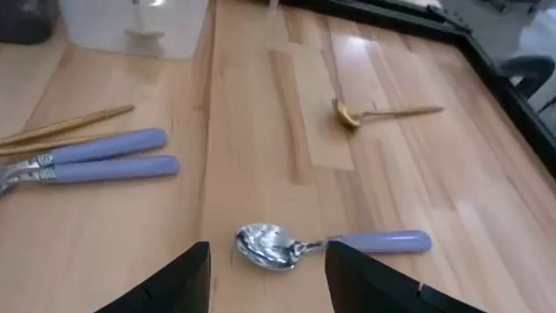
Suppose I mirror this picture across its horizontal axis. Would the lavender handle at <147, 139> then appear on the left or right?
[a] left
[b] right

a

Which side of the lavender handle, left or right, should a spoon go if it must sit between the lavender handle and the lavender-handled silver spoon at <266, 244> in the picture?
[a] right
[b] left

a

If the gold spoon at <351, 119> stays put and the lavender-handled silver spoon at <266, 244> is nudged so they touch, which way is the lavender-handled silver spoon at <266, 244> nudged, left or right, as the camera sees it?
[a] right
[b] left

a

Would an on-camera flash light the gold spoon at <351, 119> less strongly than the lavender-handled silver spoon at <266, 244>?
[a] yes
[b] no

a

